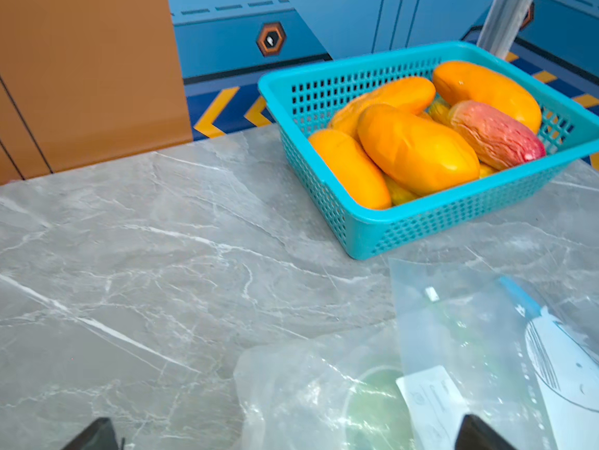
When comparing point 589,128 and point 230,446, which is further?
point 589,128

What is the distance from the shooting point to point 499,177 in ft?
1.119

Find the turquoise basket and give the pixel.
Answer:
(449, 222)

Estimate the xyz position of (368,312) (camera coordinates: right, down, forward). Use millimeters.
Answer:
(70, 85, 358)

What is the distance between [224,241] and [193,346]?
0.122 metres

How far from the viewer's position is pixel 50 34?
0.389 metres

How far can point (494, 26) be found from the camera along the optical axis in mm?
677

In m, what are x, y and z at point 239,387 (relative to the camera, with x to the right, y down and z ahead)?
(-0.053, 0.133, 0.300)

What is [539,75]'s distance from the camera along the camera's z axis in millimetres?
656

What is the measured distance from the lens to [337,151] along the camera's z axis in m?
0.414

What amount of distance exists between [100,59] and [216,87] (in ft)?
0.499

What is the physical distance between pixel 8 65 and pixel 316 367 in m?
0.454

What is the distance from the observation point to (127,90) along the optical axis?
1.527 feet

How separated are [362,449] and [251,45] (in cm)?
47.9

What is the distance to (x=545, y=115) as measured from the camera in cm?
46.4

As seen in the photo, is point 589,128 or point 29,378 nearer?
point 29,378

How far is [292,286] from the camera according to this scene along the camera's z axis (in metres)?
0.372

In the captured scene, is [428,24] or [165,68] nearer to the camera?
[165,68]
